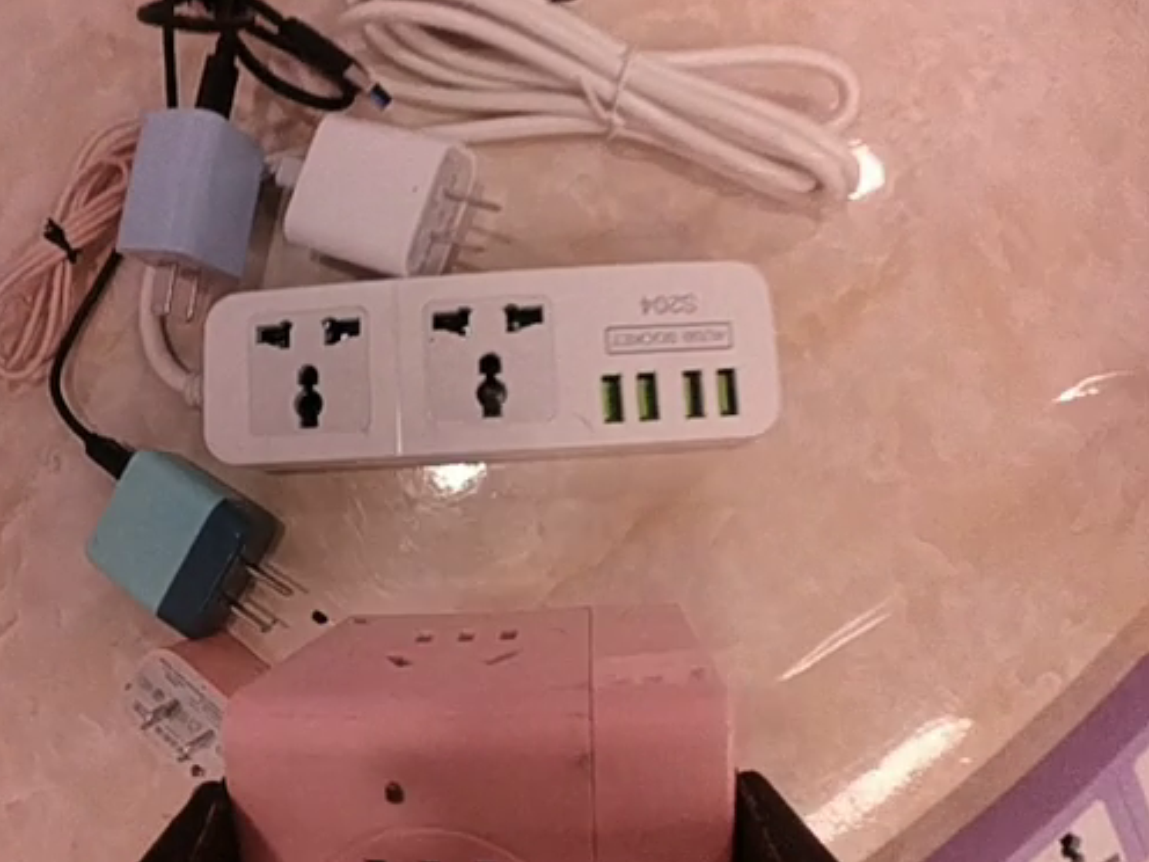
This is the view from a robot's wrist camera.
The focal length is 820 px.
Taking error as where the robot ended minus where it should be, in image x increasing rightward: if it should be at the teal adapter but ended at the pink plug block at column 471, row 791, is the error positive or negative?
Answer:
positive
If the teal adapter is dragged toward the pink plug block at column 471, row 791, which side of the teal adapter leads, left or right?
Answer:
right
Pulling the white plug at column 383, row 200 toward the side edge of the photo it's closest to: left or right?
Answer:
left
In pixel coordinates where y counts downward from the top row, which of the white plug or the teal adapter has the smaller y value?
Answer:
the white plug
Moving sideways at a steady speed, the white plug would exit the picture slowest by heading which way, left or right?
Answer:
right
